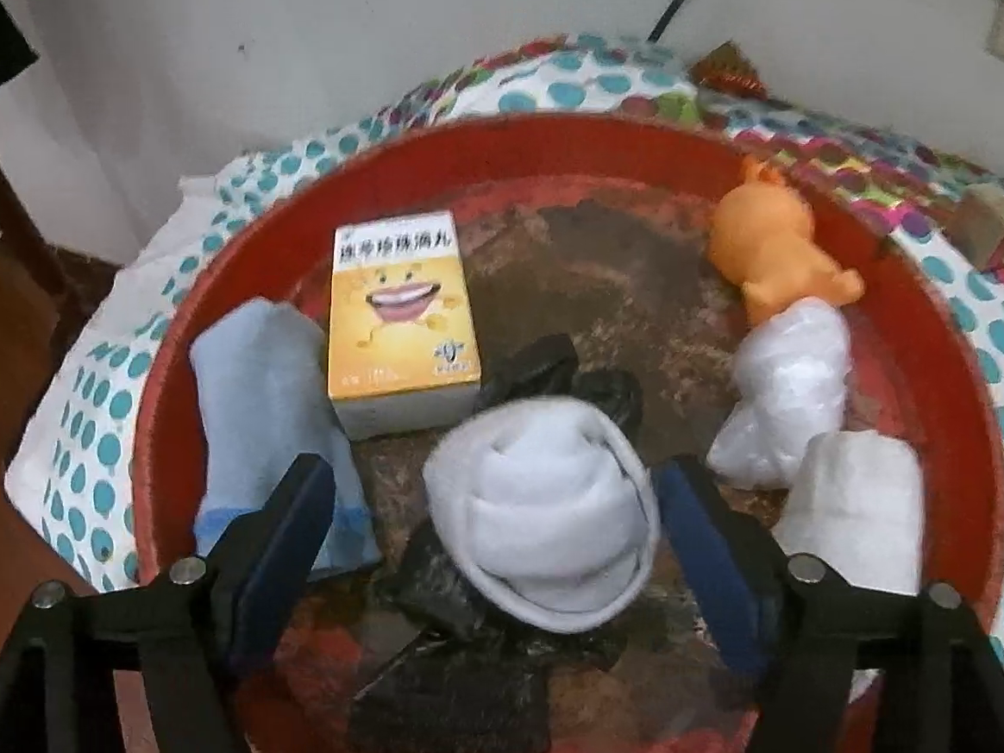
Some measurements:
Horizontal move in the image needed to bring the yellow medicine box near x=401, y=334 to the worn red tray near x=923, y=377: right.
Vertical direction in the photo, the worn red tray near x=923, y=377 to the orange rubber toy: up.
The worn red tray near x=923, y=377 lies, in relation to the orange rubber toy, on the right side of it in the image.
